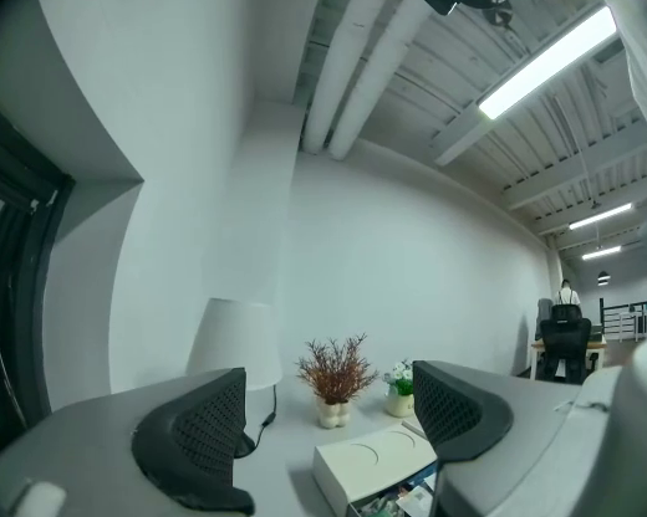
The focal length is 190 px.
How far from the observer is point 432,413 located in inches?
2.33

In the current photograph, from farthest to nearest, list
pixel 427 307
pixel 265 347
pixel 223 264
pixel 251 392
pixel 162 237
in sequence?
pixel 427 307 > pixel 223 264 > pixel 251 392 > pixel 162 237 > pixel 265 347

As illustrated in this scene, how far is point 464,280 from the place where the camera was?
1.630 meters

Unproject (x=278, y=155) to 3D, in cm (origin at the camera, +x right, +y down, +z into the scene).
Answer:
(-28.9, -65.9, 110.9)

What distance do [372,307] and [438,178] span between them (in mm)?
1571

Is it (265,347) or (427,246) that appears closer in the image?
(265,347)

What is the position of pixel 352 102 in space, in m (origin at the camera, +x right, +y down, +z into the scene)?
(0.182, -0.998, 1.001)

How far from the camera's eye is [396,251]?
1451mm

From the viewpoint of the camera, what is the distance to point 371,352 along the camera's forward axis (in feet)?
4.109

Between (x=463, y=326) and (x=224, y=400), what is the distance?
2.150m

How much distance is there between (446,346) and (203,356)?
189.2 centimetres

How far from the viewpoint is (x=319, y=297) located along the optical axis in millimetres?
1230

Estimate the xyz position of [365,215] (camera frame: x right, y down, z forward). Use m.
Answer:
(0.325, -0.339, 1.435)

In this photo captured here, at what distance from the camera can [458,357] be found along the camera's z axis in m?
1.467

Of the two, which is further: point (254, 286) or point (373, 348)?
point (373, 348)

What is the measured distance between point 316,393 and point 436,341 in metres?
1.444

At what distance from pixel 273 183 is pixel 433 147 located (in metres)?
1.722

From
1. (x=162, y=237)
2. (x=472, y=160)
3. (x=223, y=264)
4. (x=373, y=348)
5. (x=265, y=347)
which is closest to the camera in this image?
(x=265, y=347)

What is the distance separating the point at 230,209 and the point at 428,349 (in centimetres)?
181.9

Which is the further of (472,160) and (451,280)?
(472,160)

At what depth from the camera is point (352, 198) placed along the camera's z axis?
1.435 m

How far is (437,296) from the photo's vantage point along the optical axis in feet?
4.909

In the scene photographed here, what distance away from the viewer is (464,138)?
4.230 ft
